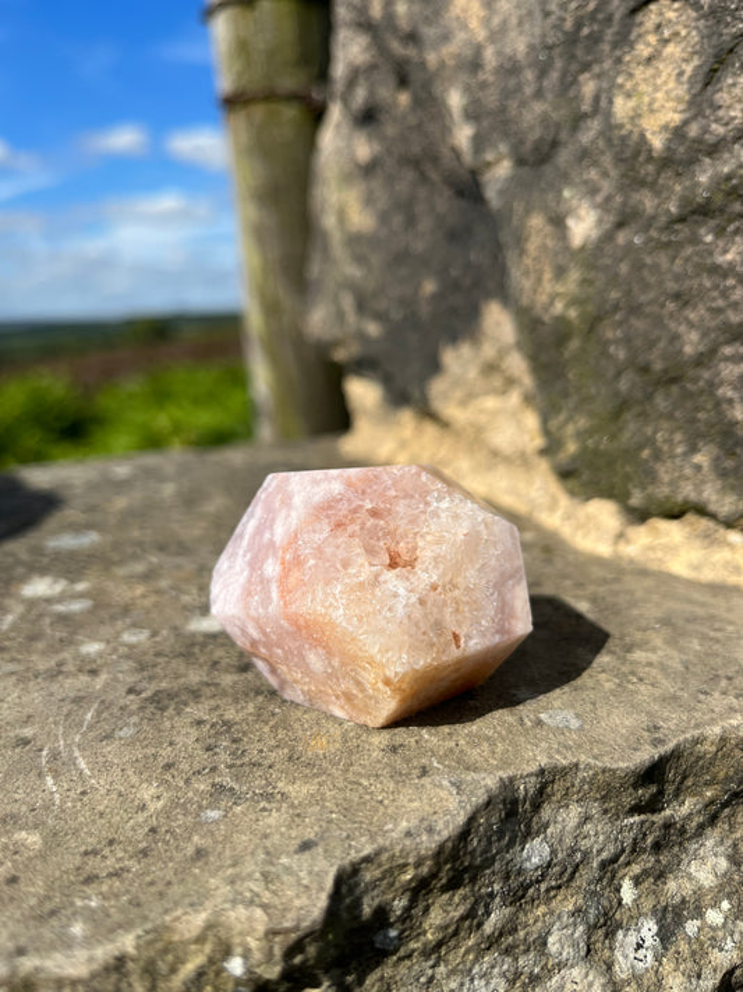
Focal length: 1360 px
**Question:** How much distance separates the camera from the pink crystal near [371, 590]? (in cm) Roughly is fine. Tell me briefly.
**Answer:** The distance between the lens and the pink crystal near [371, 590] is 25 centimeters.

**Question:** Looking at the picture, what's the actual width of the pink crystal near [371, 590]? (in cm) Roughly is fine. Tell me briefly.
**Answer:** The pink crystal near [371, 590] measures 6 centimeters across.

